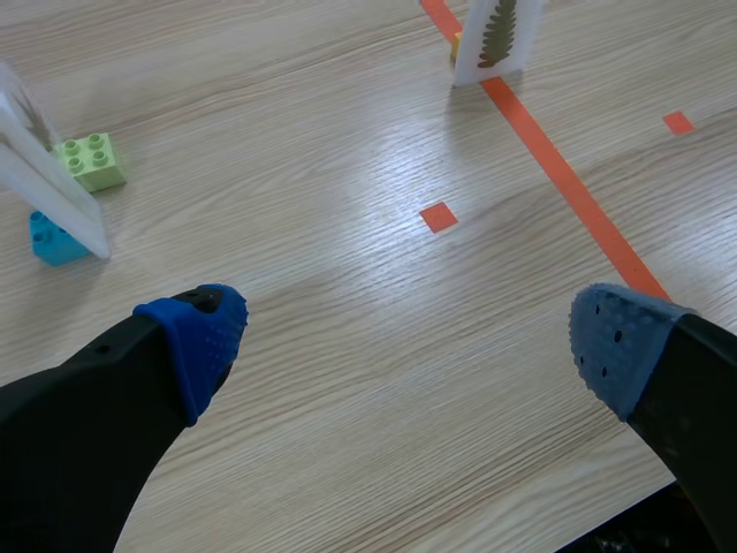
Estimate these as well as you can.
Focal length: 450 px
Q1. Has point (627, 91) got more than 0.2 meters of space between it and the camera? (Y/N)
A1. Y

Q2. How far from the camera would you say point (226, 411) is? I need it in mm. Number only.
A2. 266

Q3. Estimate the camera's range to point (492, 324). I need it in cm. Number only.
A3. 28.9

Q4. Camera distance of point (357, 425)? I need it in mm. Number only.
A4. 265

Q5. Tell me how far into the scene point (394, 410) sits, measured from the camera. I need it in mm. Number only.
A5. 268

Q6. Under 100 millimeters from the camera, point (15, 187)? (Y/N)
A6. N

